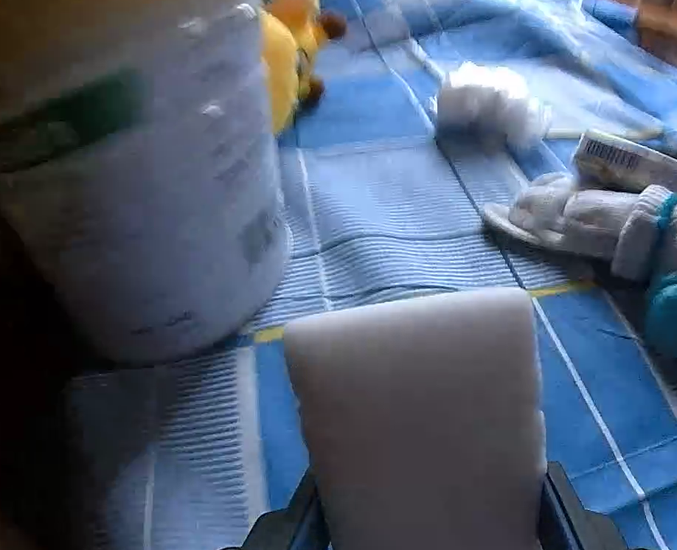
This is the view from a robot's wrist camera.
Camera-to-spot at (597, 64) range?
roughly 15.6 inches
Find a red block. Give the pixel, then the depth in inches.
No red block in view, so I can't say.
